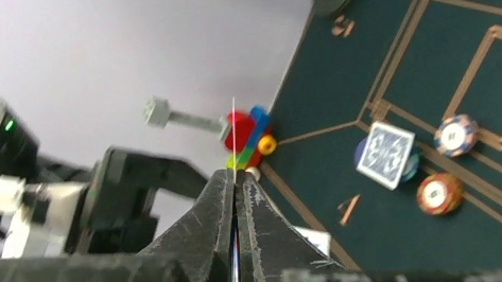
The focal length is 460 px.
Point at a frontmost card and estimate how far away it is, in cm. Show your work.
Pixel: (388, 140)
Edges: (375, 179), (394, 127)
Size in pixels = √((394 - 375)² + (179 - 127)²) = 55 px
Physical size ≈ 6.4 cm
Distance = focal length · physical size / size in pixels = 460 · 6.4 / 55 = 53.5 cm
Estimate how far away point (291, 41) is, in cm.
81.2
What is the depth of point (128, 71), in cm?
76.4
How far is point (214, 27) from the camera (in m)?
0.781
